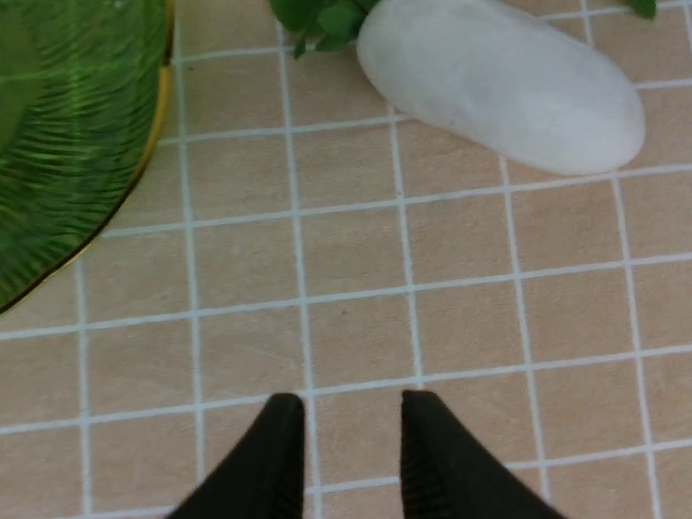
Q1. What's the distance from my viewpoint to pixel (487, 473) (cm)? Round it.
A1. 9 cm

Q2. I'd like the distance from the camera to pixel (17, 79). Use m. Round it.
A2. 0.24 m

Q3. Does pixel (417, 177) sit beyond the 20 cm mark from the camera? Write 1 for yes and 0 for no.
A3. 1

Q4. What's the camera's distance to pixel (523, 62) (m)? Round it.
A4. 0.24 m

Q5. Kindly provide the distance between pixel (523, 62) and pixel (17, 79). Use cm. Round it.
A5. 19 cm

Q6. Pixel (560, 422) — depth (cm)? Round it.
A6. 29 cm

